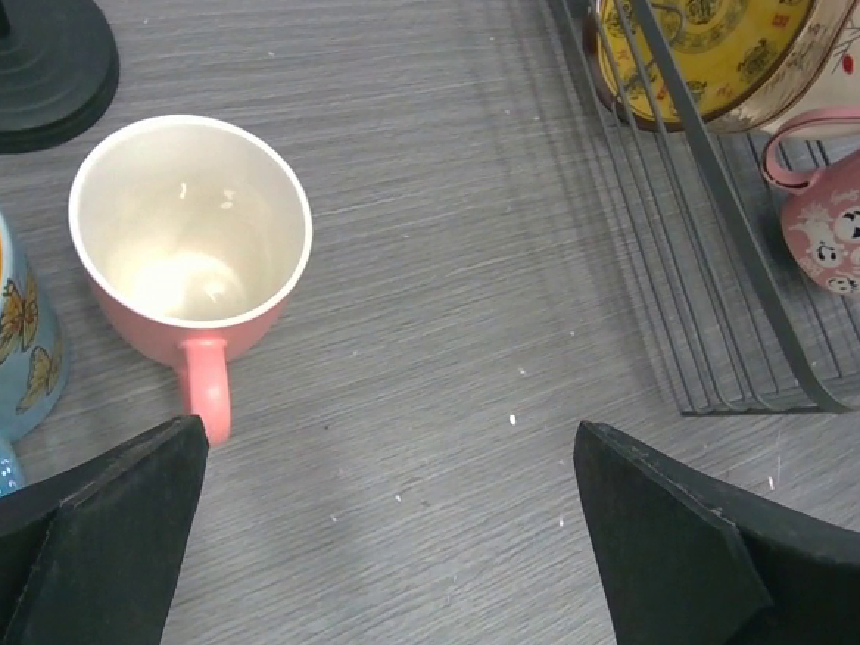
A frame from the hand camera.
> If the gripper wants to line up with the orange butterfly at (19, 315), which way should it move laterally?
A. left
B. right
A
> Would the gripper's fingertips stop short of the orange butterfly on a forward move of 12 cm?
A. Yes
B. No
B
